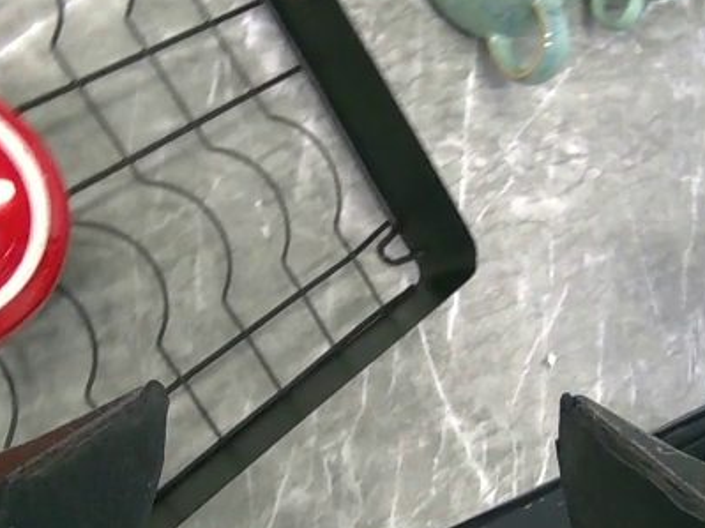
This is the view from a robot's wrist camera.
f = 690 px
Prompt: What's the distance from my viewpoint to pixel (227, 126)? Reply in plain English.
Response: Seen from the camera, pixel (227, 126) lies at a depth of 35.7cm.

Prompt: Distance of pixel (440, 292) from the lens? Reply in plain English.
Response: From where the picture was taken, pixel (440, 292) is about 33.9cm away.

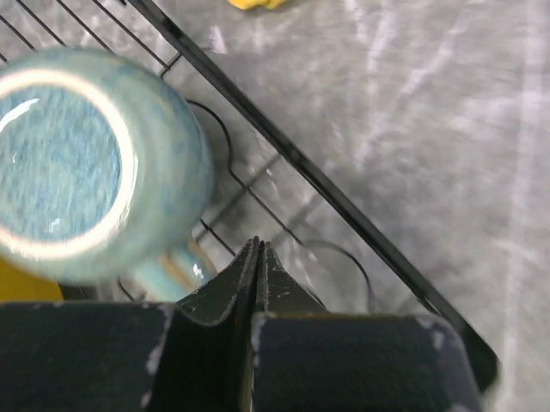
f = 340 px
Prompt: What's the distance from my viewpoint to pixel (183, 279)? Reply in plain English.
Response: Seen from the camera, pixel (183, 279) lies at a depth of 15.3cm.

Prompt: Distance of pixel (94, 217) from the lens? Reply in plain English.
Response: From where the picture was taken, pixel (94, 217) is about 12.9cm away.

